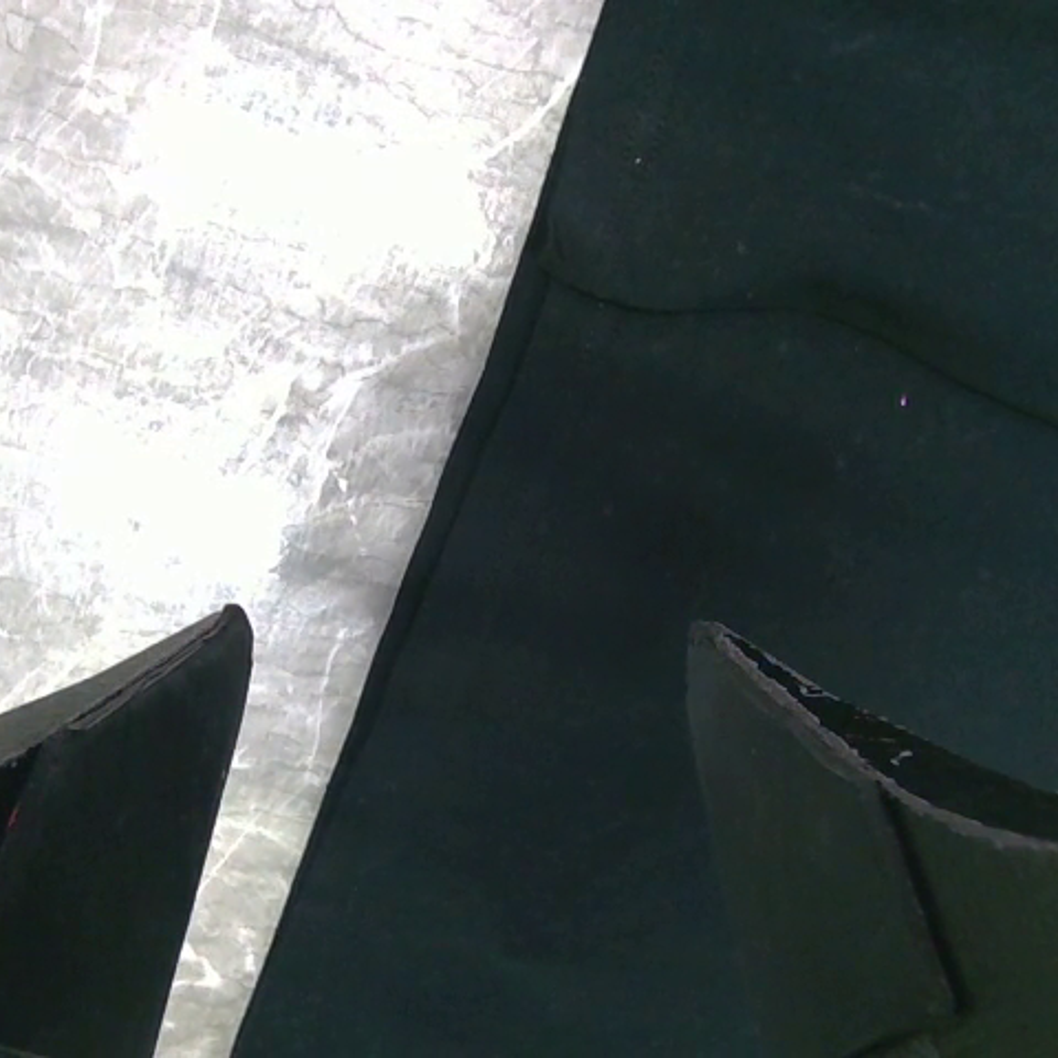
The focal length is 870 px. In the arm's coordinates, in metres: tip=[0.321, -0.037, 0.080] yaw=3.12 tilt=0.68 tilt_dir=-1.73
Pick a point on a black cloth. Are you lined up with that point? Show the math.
Black cloth: at (843, 386)
Going straight down, the gripper lands at: (448, 548)
Gap right in the picture ≈ 0.097 m
Gap up in the picture ≈ 0.041 m
Picture right, in the arm's axes = (cos(yaw), sin(yaw)) = (cos(3.12), sin(3.12)) = (-1.000, 0.022)
Picture up, in the arm's axes = (-sin(yaw), cos(yaw)) = (-0.022, -1.000)
Move = gap right × picture right + gap up × picture up = 0.097 × (-1.000, 0.022) + 0.041 × (-0.022, -1.000) = (-0.098, -0.039) m
Target = tip + move = (0.321, -0.037) + (-0.098, -0.039) = (0.223, -0.076) m
Length of the move = √((-0.098)² + (-0.039)²) = 0.105 m
Lined up (within 0.02 m)? 0.105 ≥ 0.02, so no
